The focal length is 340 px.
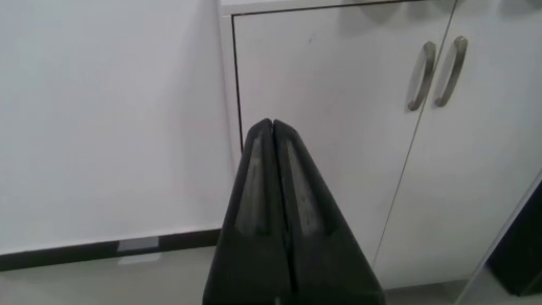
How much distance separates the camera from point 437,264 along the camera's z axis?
664mm

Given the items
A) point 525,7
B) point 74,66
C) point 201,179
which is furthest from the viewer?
point 201,179

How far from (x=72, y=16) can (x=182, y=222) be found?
46.6 centimetres

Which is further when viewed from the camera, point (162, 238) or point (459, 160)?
point (162, 238)

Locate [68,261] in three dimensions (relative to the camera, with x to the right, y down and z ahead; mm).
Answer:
(-457, 246, 741)

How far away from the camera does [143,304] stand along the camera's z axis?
68.8 cm

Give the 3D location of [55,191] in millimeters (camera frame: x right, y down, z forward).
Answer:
(-410, 74, 622)

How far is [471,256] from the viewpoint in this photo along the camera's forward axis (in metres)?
0.653

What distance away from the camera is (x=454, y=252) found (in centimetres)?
64.1

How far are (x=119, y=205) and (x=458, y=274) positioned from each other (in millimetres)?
682

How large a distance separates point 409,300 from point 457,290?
0.093 meters

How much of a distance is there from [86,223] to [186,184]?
0.240 meters

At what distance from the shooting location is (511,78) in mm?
380

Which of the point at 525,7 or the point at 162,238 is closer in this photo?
the point at 525,7

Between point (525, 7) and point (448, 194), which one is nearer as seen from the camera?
point (525, 7)

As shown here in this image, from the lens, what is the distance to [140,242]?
75.9cm

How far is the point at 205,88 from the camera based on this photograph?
535 millimetres

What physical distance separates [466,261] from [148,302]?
2.047 feet

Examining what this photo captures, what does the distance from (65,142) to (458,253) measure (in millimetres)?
720

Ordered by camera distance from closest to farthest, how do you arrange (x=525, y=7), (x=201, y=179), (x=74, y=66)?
(x=525, y=7), (x=74, y=66), (x=201, y=179)

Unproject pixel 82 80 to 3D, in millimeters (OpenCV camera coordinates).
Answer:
(-282, -108, 489)

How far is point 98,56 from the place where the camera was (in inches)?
18.51

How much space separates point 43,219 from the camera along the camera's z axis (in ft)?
2.195
